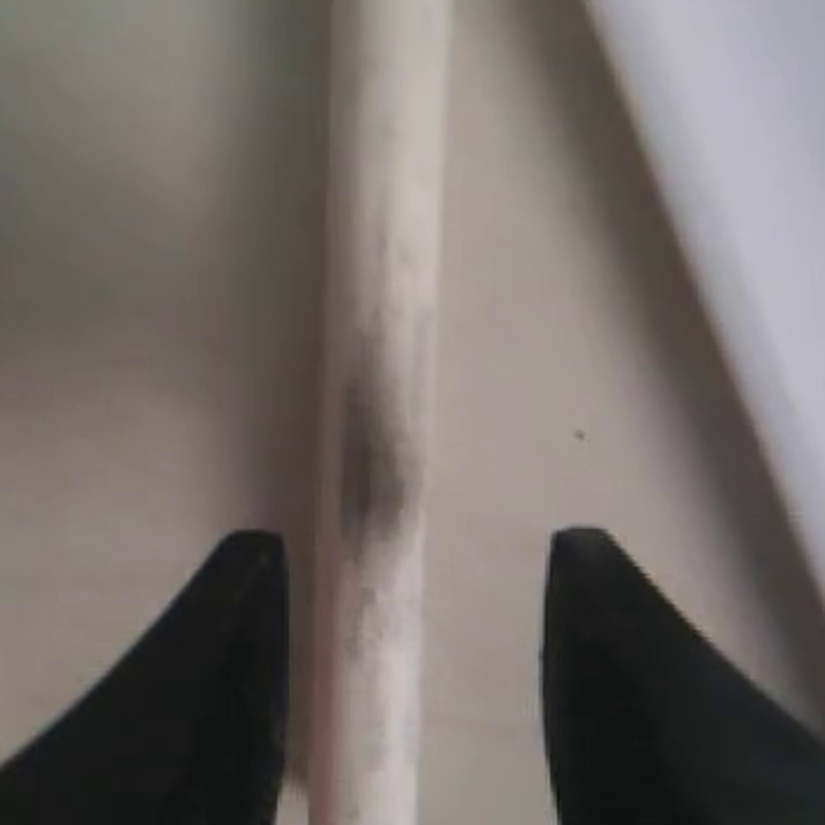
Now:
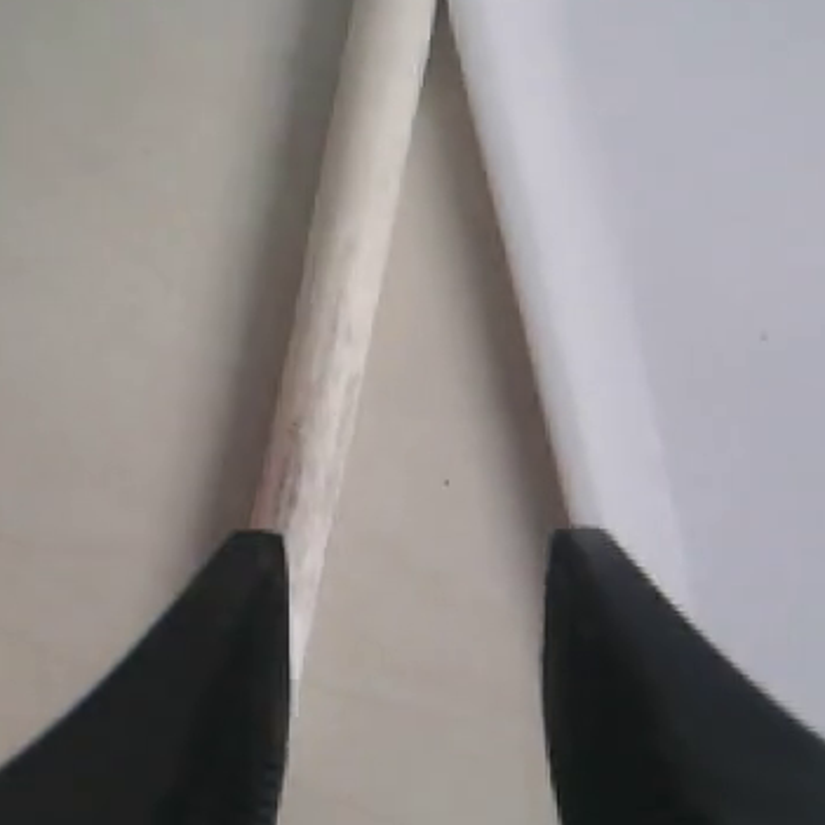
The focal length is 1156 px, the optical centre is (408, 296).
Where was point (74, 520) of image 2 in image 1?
[92, 542]
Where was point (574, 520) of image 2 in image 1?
[760, 469]
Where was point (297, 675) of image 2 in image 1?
[408, 710]
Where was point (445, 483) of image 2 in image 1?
[572, 438]
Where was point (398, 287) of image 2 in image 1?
[470, 181]
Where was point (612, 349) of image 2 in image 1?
[789, 225]
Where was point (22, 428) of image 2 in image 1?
[5, 435]
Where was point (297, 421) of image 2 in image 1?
[354, 388]
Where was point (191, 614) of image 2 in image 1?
on the gripper
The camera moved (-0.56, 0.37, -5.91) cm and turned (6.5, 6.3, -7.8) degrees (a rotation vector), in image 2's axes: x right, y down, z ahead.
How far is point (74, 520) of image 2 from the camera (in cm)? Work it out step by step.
In image 1: (92, 542)
Lens distortion: small
Without the rotation = (92, 542) rotated by (-6.5, -6.3, 7.8) degrees = (-104, 637)
Disparity in x = -104 - 74 = -178 px
Pixels from centre = -104 - 408 = -512 px
Depth = (focal length · move right - pixels from centre · move ahead) / disparity = (1156 · (-0.56) - (-512) · (-5.91)) / (-178) = (-647.36 - 3025.92) / (-178) = -3673.28 / (-178) = 20.6 cm
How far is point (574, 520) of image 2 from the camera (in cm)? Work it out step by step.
In image 1: (760, 469)
Lens distortion: small
Without the rotation = (760, 469) rotated by (-6.5, -6.3, 7.8) degrees = (597, 637)
Disparity in y = 637 - 520 = 117 px
Pixels from centre = 637 - 296 = 341 px
Depth = (focal length · move down - pixels from centre · move ahead) / disparity = (1156 · 0.37 - 341 · (-5.91)) / 117 = (427.72 - (-2015.31)) / 117 = 2443.03 / 117 = 20.9 cm
